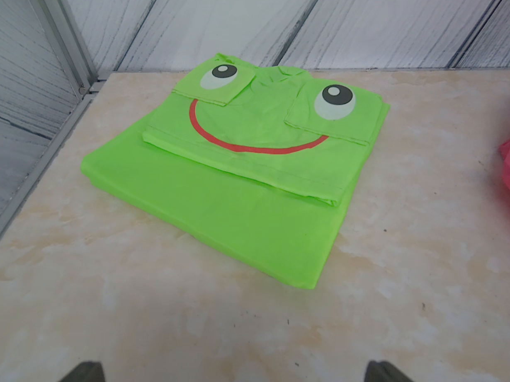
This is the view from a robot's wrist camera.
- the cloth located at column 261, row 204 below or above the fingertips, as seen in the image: above
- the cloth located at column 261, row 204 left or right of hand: right
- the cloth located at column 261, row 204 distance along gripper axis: 5 inches
